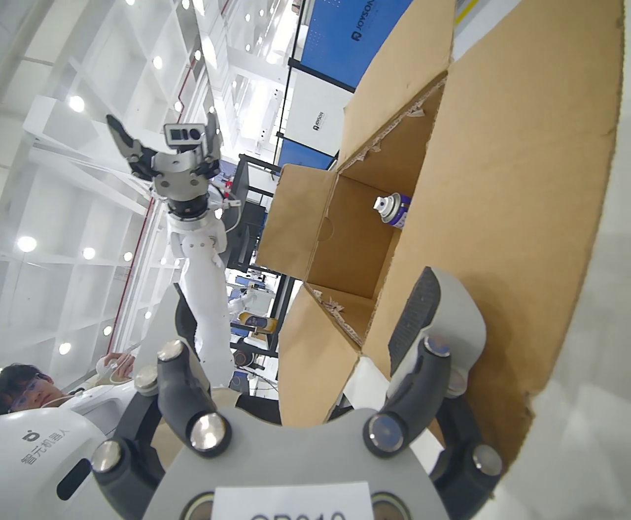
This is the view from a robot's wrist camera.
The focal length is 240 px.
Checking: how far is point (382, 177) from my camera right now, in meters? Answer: 0.428 m
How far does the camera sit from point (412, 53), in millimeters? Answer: 221 mm
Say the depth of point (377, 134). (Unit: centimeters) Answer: 29.5 cm
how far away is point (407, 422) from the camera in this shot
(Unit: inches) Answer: 2.4 in
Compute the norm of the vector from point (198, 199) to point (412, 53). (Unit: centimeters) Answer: 33.5 cm
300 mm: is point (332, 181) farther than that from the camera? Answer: yep
